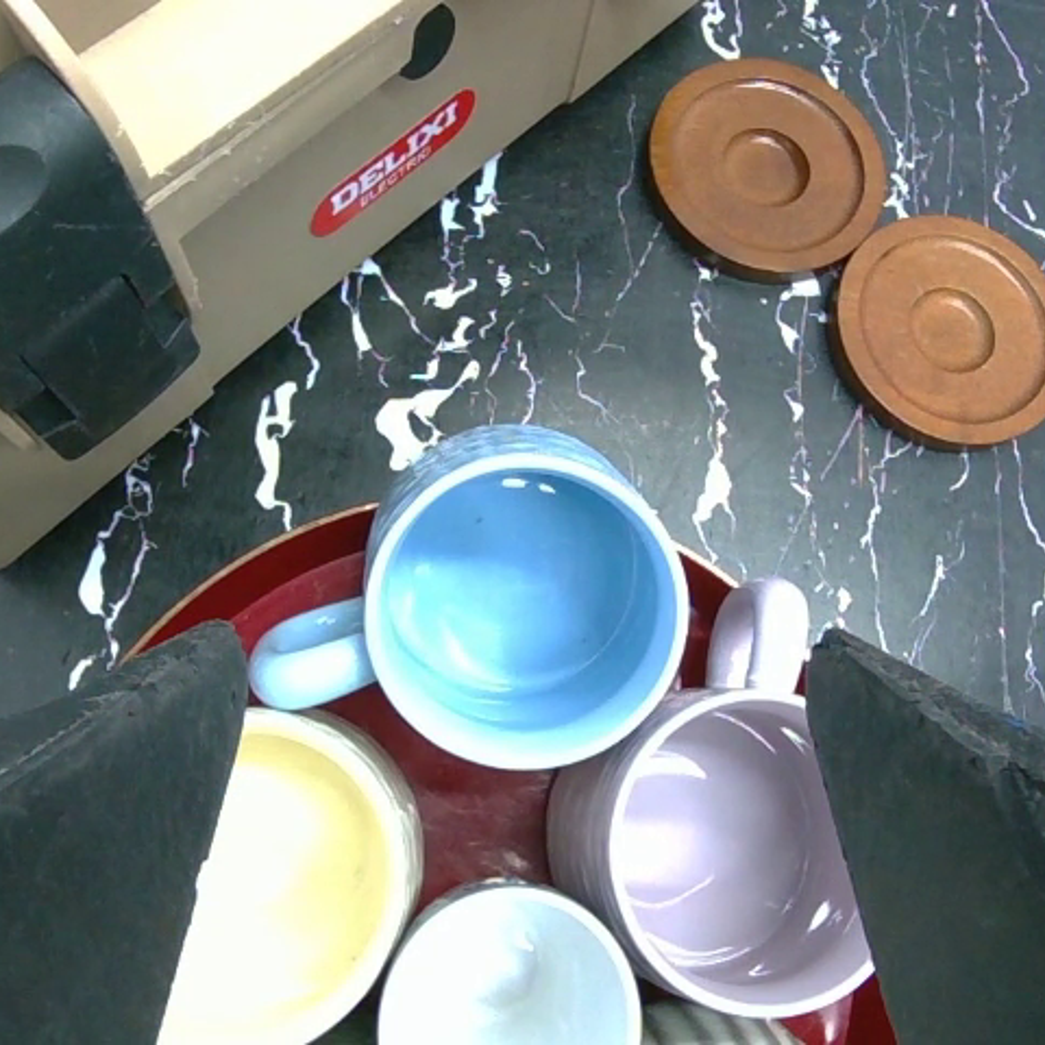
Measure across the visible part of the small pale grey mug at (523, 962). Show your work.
Physical span ≈ 6.2 cm
Edge pixels: (395, 962), (628, 962)
Span in pixels = 628 − 395 = 233 px
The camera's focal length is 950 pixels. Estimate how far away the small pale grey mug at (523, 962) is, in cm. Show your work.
Depth = focal length × physical span ÷ span in pixels = 950 × 6.2 ÷ 233 = 25.3 cm
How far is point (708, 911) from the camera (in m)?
0.32
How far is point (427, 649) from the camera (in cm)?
32.1
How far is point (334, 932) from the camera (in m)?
0.26
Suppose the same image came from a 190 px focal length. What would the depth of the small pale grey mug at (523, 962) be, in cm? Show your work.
Depth = focal length × physical span ÷ span in pixels = 190 × 6.2 ÷ 233 = 5.1 cm
